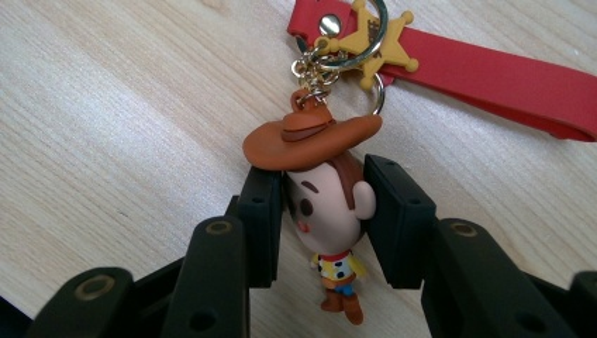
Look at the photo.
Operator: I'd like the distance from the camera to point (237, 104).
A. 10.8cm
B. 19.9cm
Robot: A
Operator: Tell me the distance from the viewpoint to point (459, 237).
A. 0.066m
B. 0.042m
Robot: A
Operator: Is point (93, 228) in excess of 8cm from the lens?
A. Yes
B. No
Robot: A
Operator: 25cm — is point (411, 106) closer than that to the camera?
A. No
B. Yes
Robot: B
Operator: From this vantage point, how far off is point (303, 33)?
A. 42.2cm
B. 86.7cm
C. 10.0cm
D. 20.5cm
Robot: C
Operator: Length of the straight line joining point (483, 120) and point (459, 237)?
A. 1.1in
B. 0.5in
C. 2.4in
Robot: C
